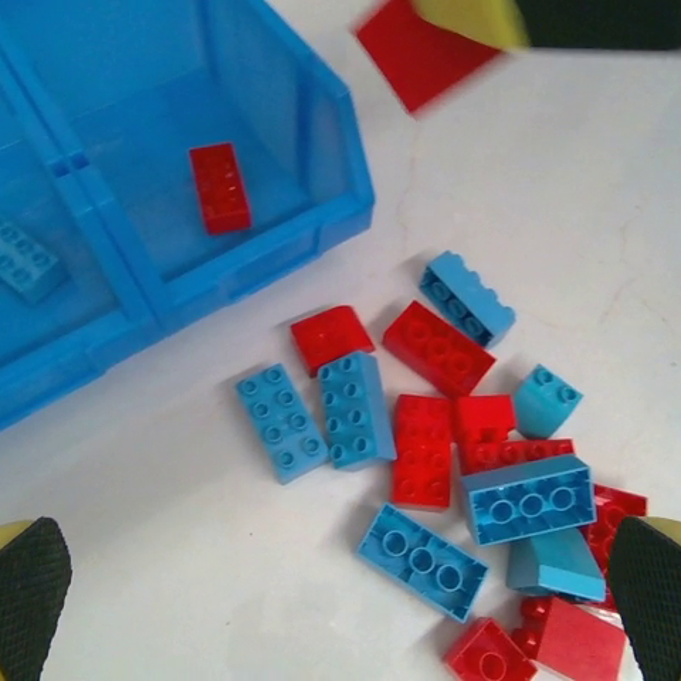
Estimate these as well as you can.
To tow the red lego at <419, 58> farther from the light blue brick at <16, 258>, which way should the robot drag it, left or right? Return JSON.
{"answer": "right"}
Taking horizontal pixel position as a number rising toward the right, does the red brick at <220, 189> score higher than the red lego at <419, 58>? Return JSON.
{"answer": "no"}
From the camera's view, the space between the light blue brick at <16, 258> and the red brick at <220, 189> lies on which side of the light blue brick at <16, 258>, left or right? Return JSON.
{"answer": "right"}
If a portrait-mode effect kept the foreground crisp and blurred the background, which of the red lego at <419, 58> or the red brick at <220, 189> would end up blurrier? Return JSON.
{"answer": "the red brick"}
